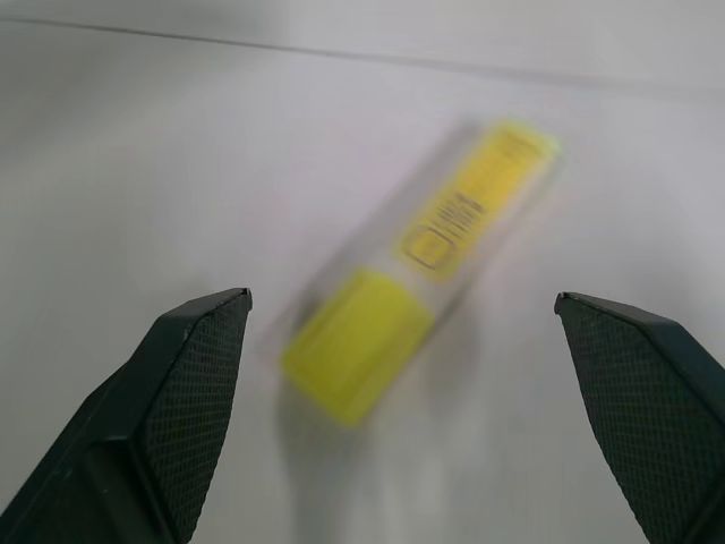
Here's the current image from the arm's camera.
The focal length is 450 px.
The camera sees the highlighter at <414, 273> at a depth of 0.14 m.
The spot at <383, 234> sits 0.15 m from the camera.
Along the camera's viewing axis, the spot at <654, 325> is 0.07 m out.
A string stretched from the spot at <654, 325> to the highlighter at <414, 273> would measure 0.07 m.
